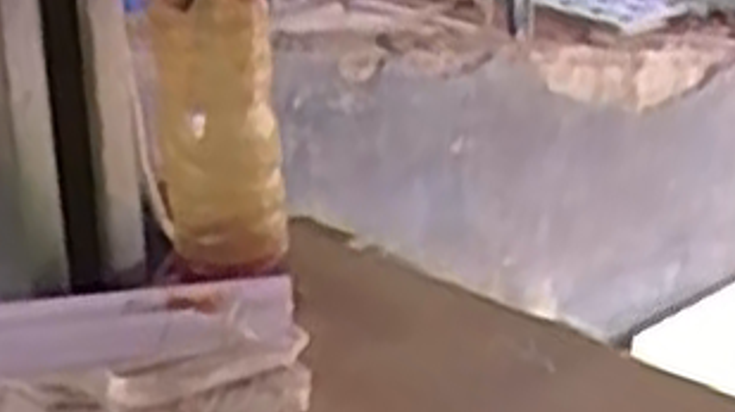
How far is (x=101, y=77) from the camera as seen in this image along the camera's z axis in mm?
1213

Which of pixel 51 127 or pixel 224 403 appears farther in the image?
pixel 51 127

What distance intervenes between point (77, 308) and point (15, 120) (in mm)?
182

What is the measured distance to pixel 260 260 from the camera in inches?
46.19

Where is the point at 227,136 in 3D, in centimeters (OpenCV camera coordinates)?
(-10.3, -5.1, 118.0)

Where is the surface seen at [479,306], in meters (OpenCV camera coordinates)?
(0.084, 0.075, 1.194)

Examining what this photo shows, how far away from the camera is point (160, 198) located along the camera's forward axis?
4.012 feet

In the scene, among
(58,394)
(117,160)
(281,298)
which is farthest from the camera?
(117,160)

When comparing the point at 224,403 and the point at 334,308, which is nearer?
the point at 224,403

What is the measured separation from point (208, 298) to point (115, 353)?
0.247 ft

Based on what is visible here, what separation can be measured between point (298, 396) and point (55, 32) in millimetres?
380

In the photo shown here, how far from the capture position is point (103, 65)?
1.210 meters

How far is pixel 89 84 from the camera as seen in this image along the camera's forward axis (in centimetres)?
122.6

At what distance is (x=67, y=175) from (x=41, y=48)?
0.102 metres

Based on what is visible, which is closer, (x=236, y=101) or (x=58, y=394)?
(x=58, y=394)

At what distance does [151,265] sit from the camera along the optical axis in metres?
1.257

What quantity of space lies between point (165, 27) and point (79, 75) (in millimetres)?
119

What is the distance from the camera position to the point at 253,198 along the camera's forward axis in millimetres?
1197

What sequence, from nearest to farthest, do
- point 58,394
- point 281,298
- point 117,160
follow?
point 58,394
point 281,298
point 117,160

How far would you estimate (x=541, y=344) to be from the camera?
1.115 m

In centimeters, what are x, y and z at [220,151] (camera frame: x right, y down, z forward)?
(-10.8, -4.0, 118.4)

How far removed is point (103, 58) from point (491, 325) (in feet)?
1.154

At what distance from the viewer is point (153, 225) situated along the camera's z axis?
1233 millimetres
